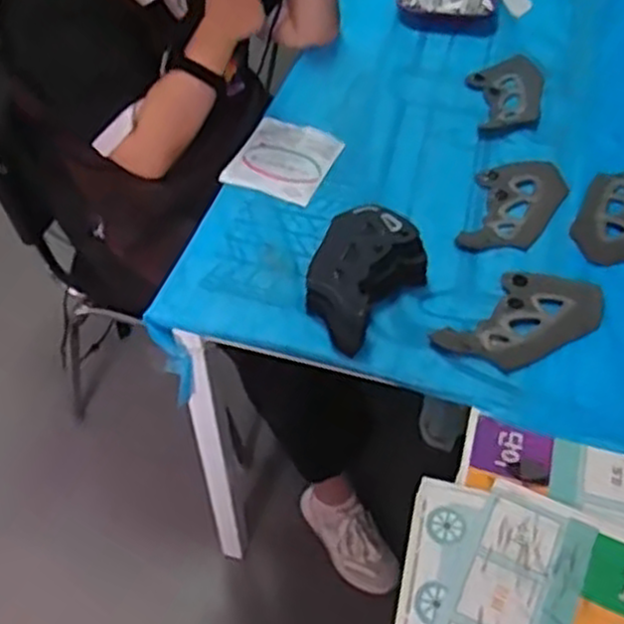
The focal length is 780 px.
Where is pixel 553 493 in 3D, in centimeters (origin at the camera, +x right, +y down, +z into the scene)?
(25.3, 18.9, 80.3)

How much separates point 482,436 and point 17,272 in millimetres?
1375

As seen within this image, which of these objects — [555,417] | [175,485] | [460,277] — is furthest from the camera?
[175,485]

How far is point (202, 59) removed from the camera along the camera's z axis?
1.138 meters

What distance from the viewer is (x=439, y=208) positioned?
1.076 metres

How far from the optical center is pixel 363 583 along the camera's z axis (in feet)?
4.596

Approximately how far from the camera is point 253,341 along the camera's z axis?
0.945m

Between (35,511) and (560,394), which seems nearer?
(560,394)

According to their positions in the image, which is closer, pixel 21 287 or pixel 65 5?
pixel 65 5

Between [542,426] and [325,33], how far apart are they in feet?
2.704

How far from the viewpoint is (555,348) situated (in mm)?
912

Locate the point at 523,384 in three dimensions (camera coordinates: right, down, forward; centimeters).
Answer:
(24.1, 8.2, 87.9)

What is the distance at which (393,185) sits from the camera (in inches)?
43.70

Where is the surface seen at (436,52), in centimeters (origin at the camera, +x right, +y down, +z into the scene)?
(21.8, -45.4, 134.6)

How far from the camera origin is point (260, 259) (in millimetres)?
1007

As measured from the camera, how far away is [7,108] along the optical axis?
1.285 meters

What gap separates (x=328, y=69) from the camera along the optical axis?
51.60 inches

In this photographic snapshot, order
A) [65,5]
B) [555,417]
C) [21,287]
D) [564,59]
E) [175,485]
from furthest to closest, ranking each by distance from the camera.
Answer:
[175,485]
[21,287]
[564,59]
[65,5]
[555,417]

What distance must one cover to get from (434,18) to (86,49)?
0.610m

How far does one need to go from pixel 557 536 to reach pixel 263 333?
40.5 cm

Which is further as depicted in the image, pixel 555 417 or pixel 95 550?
pixel 95 550

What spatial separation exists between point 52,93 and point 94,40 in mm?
121

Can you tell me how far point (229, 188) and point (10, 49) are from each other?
44.9 cm
